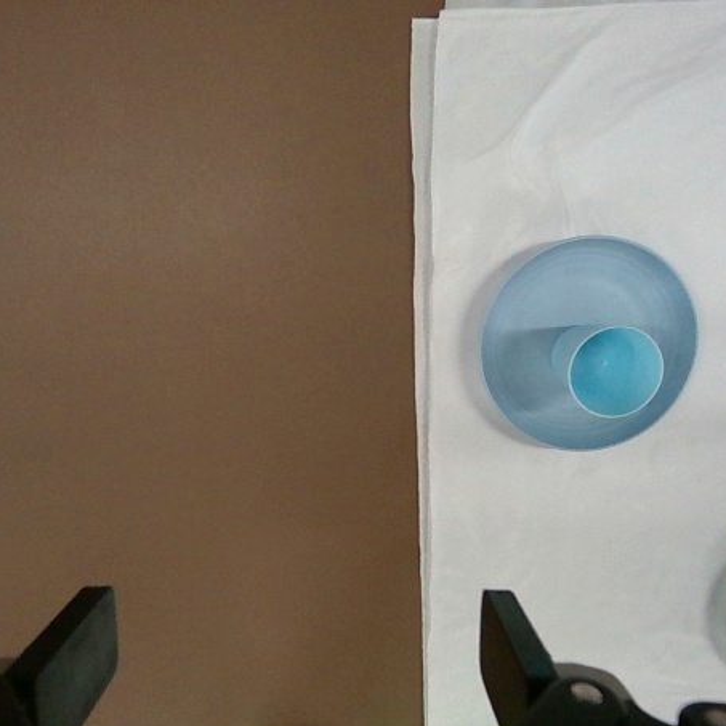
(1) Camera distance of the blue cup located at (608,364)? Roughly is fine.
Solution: 56 cm
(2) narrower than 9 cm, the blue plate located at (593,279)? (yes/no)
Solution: no
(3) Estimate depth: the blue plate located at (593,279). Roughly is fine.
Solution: 57 cm
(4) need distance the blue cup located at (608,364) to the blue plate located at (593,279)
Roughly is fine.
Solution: 8 cm
